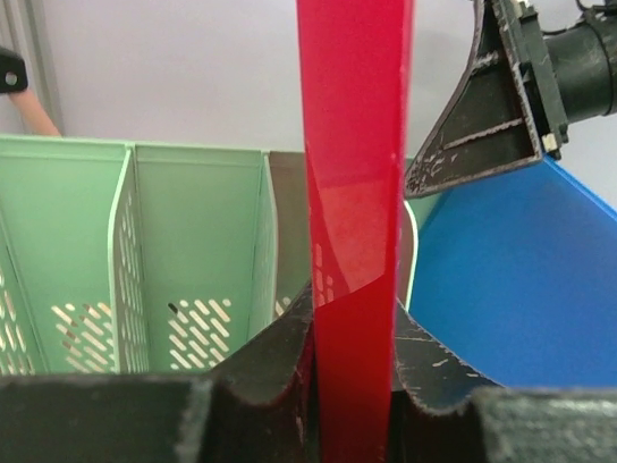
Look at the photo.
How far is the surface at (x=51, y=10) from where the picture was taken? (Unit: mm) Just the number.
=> 555
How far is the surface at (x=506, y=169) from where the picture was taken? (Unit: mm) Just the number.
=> 261
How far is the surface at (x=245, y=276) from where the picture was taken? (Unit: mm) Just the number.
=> 382
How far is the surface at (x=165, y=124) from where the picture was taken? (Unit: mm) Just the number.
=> 587
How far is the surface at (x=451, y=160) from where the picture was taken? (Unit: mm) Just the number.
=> 276
